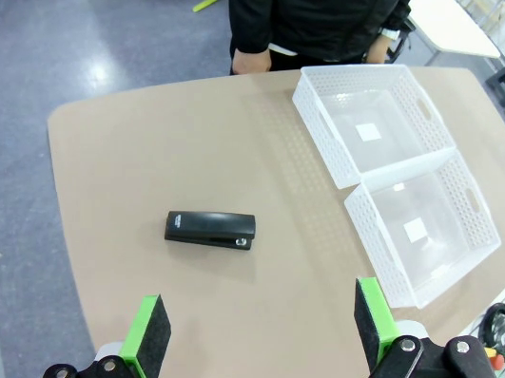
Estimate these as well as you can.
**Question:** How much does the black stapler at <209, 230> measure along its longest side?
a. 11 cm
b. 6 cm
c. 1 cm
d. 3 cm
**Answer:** a

